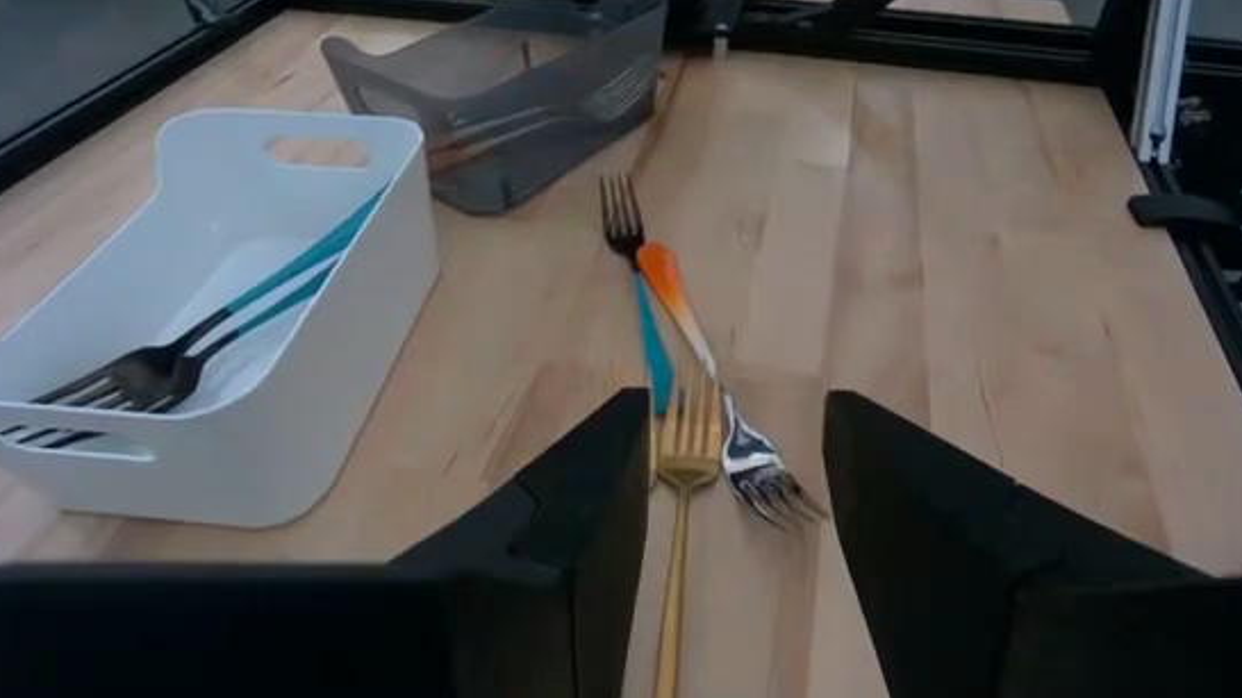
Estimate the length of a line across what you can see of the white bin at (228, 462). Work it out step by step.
Real size ~ 21.6 cm
Edges: (59, 501), (417, 129)
Size in the image = sqrt((417 - 59)**2 + (501 - 129)**2) = 516 px
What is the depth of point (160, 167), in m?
0.369
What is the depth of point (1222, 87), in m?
0.566
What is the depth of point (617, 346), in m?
0.371
